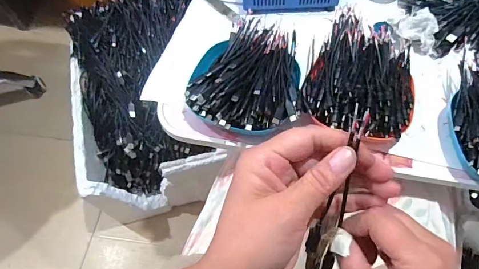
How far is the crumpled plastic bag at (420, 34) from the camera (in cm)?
55.0
